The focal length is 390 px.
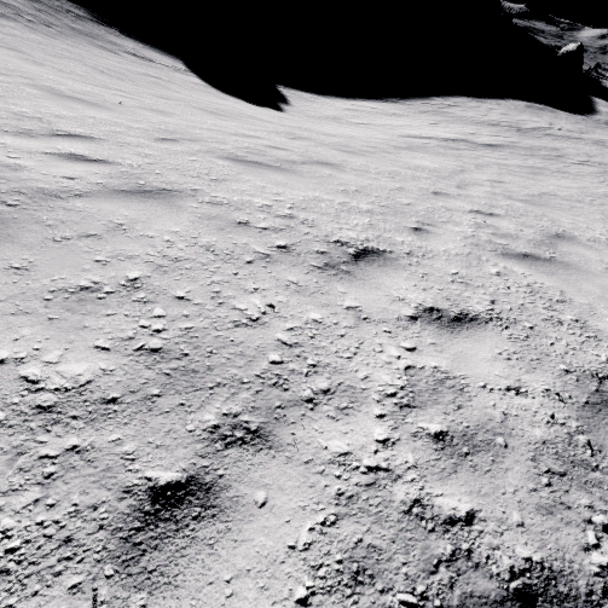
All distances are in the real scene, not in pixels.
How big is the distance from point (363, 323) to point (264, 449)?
1.27 metres

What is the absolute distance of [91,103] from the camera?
731 centimetres

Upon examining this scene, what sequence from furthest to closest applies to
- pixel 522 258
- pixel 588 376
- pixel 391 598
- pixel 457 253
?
pixel 522 258
pixel 457 253
pixel 588 376
pixel 391 598

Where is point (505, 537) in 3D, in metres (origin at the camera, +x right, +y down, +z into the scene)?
(0.84, 0.97, 1.60)

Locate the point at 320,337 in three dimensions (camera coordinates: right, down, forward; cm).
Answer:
(11, 22, 250)

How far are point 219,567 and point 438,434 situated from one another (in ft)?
3.97

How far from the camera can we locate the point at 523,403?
92.2 inches

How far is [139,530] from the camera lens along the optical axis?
54.4 inches

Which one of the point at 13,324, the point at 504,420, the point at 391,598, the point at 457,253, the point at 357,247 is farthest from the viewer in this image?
the point at 457,253

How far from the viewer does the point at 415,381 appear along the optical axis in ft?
7.63

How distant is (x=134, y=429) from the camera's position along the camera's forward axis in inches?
66.3

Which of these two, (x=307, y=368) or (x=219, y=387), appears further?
(x=307, y=368)

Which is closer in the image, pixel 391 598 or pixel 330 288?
pixel 391 598

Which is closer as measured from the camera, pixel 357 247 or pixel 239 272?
pixel 239 272

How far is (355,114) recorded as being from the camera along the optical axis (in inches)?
815

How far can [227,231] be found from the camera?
343 cm

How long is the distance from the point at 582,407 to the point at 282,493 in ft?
6.65

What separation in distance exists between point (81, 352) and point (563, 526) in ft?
7.83

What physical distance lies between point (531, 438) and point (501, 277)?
2254 millimetres

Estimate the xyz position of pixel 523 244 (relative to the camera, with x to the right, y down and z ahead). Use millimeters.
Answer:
(2941, -795, 5052)

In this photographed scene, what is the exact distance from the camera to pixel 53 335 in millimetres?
2006

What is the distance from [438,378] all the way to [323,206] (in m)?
2.97

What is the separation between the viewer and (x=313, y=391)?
6.90 ft
